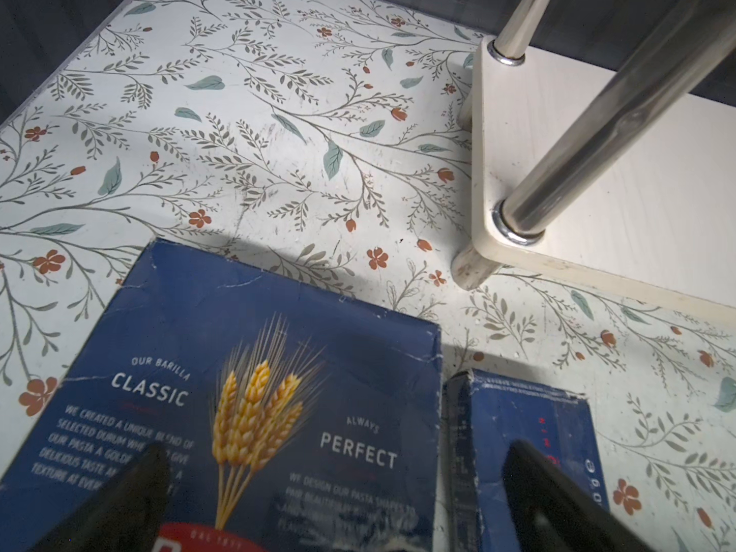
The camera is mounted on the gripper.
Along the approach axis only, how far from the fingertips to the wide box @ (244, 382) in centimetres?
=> Around 3.8cm.
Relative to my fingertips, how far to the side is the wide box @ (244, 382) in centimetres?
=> Left by 3.4cm.
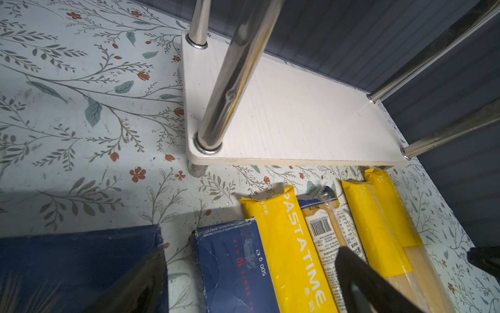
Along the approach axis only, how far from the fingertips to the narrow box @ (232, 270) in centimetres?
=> Around 4.2cm.
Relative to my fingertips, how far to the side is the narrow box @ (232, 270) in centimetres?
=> Left by 1.5cm.
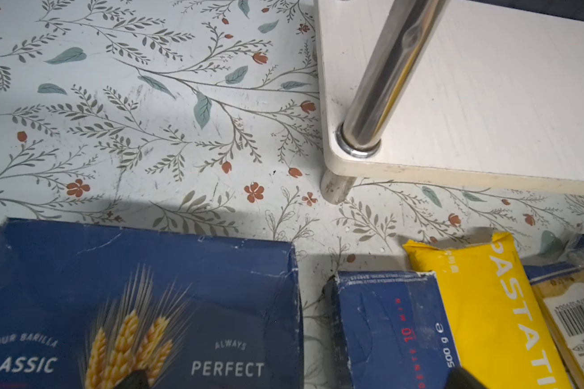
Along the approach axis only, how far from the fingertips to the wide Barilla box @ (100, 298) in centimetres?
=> Around 4.1cm.
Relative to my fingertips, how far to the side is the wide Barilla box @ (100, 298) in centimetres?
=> Left by 8.4cm.
